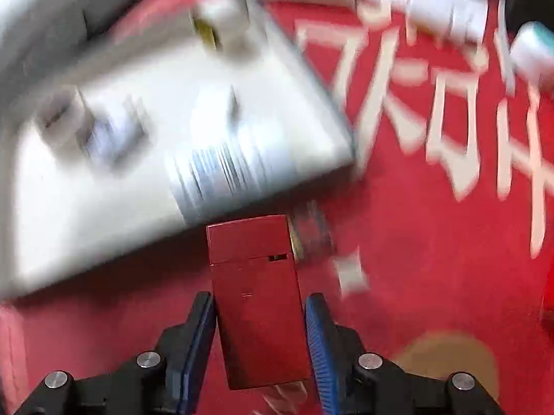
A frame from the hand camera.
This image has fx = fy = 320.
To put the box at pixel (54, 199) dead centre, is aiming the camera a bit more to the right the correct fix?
no

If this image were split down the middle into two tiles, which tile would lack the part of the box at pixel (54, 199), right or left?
right

